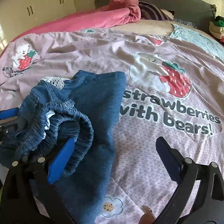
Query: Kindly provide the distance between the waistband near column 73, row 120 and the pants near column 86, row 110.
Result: 1.1in
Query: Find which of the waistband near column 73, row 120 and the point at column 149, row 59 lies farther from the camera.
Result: the point at column 149, row 59
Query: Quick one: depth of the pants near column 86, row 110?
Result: 5.5in
